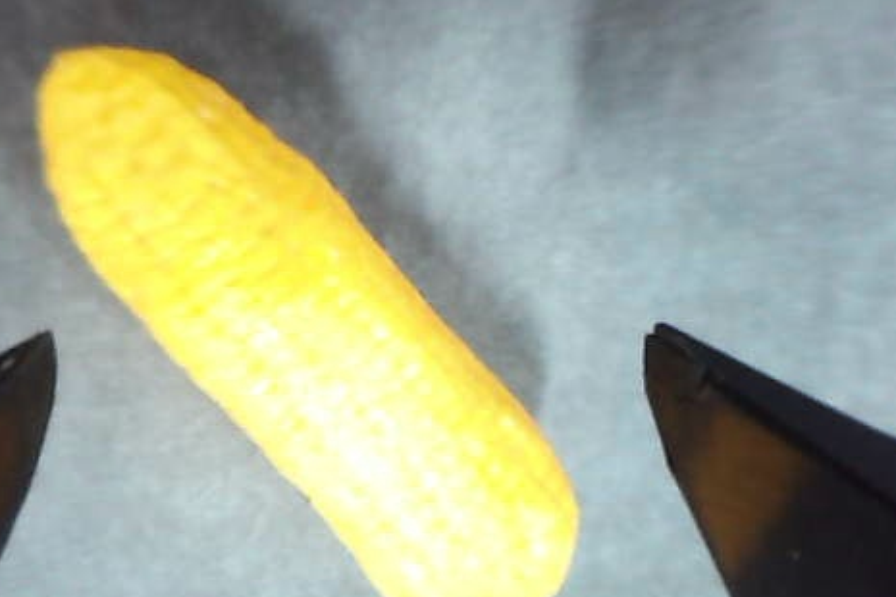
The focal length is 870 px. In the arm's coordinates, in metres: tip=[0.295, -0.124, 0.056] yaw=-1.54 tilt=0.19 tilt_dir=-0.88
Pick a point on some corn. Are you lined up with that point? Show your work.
Corn: at (303, 334)
Where the gripper would land: (344, 331)
Error right in the image ≈ -0.007 m
Error up in the image ≈ 0.000 m
Image right, in the arm's axes = (cos(yaw), sin(yaw)) = (cos(-1.54), sin(-1.54)) = (0.031, -1.000)
Image up, in the arm's axes = (-sin(yaw), cos(yaw)) = (1.000, 0.031)
Move = error right · image right + error up · image up = -0.007 · (0.031, -1.000) + 0.000 · (1.000, 0.031) = (0.000, 0.007) m
New position = tip + move = (0.295, -0.124) + (0.000, 0.007) = (0.295, -0.117) m
Length of the move = √(0.000² + 0.007²) = 0.007 m
Lined up (within 0.02 m)? 0.007 < 0.02, so yes
